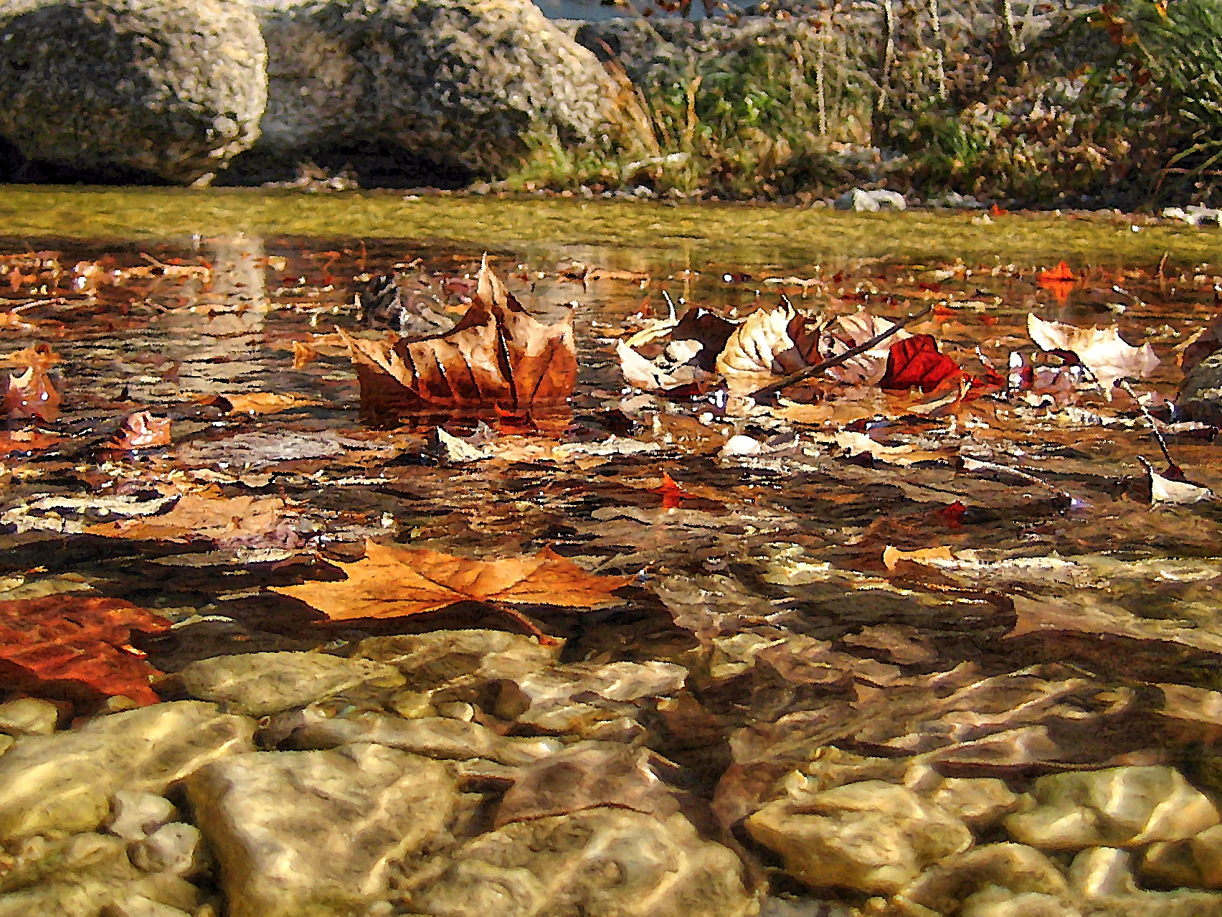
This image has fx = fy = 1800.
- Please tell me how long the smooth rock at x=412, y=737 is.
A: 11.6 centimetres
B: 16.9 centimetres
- A: 11.6 centimetres
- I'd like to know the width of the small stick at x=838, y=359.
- 0.5 centimetres.
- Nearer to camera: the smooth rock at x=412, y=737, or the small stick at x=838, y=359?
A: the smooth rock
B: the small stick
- A: the smooth rock
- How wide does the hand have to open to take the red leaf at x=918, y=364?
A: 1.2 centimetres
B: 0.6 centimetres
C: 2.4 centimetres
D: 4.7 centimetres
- D: 4.7 centimetres
